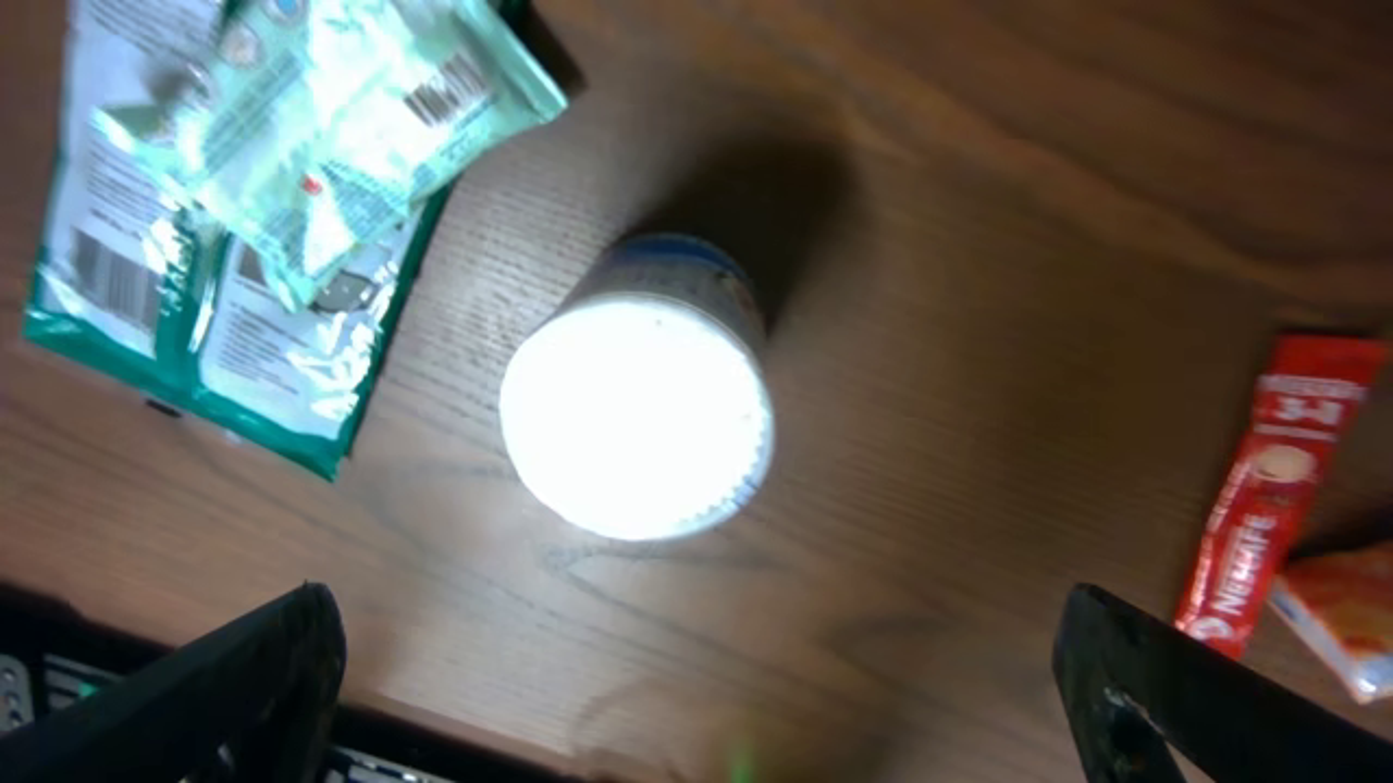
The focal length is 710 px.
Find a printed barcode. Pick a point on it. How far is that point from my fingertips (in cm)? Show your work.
Where the fingertips would meet: at (688, 647), depth ~ 9.5 cm
Printed barcode: at (118, 283), depth ~ 27.6 cm
Ahead = object depth - fingertip depth = 27.6 - 9.5 = 18.1 cm
Right of the fingertips ~ -22.5 cm
Down from the fingertips ~ -7.6 cm
Total distance = sqrt(ahead**2 + right**2 + down**2) = sqrt(18.1**2 + (-22.5)**2 + (-7.6)**2) = 29.9 cm
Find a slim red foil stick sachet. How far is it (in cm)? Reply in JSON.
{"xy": [1322, 370], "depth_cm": 25.5}
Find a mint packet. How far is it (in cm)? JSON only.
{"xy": [351, 96], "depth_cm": 21.7}
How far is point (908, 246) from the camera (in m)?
0.26
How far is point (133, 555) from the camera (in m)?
0.36
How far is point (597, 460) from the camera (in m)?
0.21
